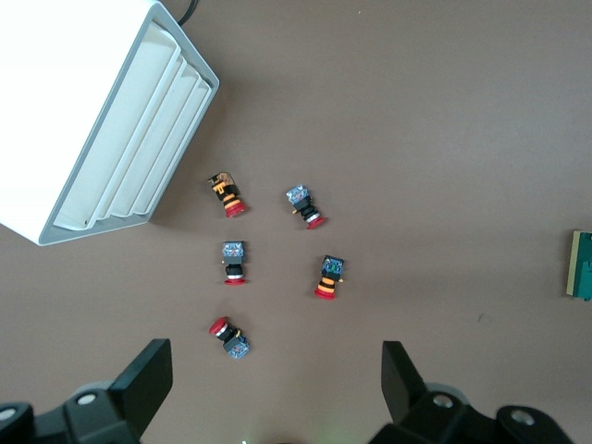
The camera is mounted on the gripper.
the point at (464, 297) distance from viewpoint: 26.6 in
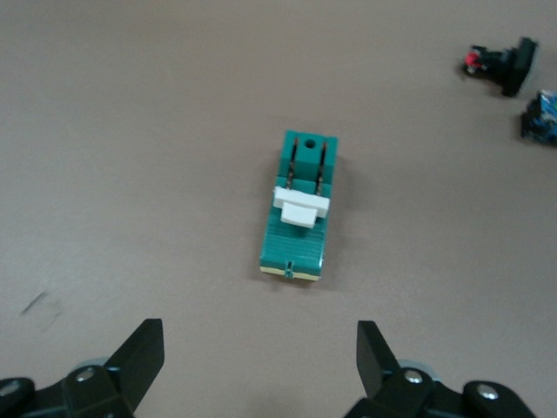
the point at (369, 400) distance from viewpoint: 3.5 in
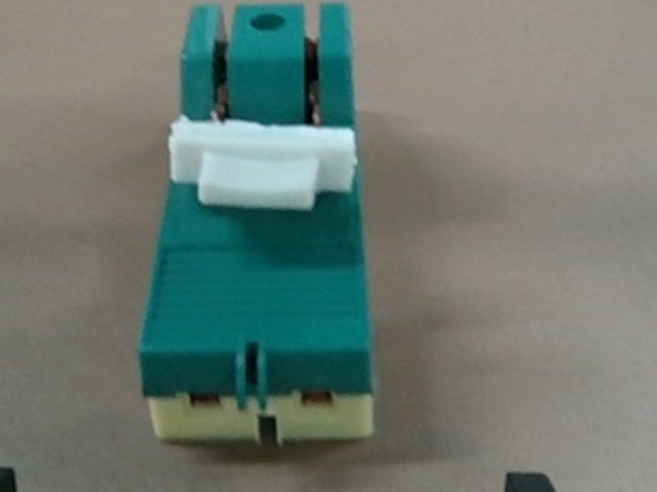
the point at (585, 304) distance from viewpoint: 7.8 in
